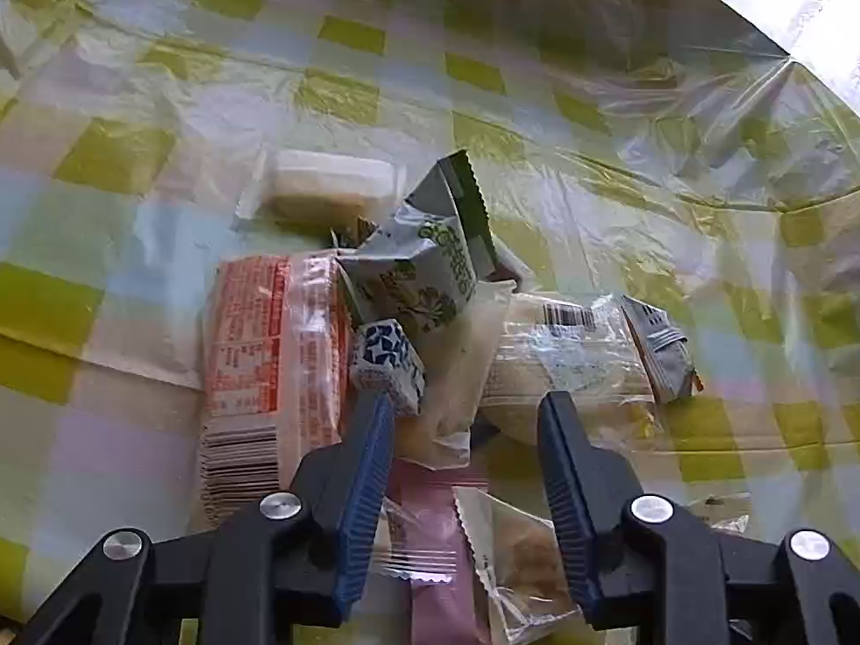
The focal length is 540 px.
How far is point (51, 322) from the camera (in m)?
0.169
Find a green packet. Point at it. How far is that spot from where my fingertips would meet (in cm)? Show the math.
Where the fingertips would meet: pixel (461, 406), depth ≈ 13.1 cm
Green packet: pixel (415, 271), depth ≈ 17.0 cm
Forward = object depth − fingertip depth = 17.0 − 13.1 = 3.9 cm
Right of the fingertips ≈ -1.4 cm
Down from the fingertips ≈ -3.3 cm
Distance = √(forward² + right² + down²) = √(3.9² + (-1.4)² + (-3.3)²) = 5.3 cm
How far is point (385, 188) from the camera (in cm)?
26.8
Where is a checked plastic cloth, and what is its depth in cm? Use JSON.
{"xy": [55, 46], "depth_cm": 25.5}
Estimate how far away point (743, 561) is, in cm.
6.5
